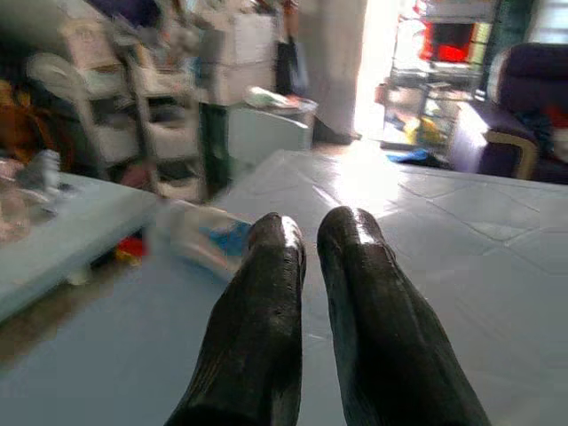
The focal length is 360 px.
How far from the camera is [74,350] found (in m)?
0.23

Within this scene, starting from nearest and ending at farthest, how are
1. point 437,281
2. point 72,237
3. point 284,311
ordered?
point 284,311 < point 437,281 < point 72,237

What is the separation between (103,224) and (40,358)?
704 millimetres

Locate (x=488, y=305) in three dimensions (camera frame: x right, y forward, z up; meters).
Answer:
(0.158, 0.274, -0.075)

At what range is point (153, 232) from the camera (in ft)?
1.13

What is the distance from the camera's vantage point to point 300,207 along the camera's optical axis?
0.42 m

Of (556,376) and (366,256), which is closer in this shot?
(366,256)

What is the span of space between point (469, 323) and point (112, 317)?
0.26 m

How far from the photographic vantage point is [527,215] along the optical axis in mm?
412

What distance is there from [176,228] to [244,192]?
14.0 centimetres

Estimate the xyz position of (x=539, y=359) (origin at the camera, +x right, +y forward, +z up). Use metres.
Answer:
(0.165, 0.230, -0.097)

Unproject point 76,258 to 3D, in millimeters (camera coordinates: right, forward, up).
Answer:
(-462, 794, -111)

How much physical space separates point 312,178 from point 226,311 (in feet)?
1.43

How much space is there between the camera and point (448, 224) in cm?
39.1

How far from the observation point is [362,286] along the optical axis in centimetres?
6.5

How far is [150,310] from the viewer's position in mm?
260

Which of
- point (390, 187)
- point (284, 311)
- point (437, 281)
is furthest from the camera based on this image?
point (390, 187)

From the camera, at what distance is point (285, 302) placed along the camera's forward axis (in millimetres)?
62

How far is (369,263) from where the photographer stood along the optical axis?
7.0cm

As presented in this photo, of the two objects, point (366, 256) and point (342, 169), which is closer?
point (366, 256)

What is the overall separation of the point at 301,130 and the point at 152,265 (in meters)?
0.78

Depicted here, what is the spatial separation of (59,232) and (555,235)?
0.93 metres

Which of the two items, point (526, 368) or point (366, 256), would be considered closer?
point (366, 256)
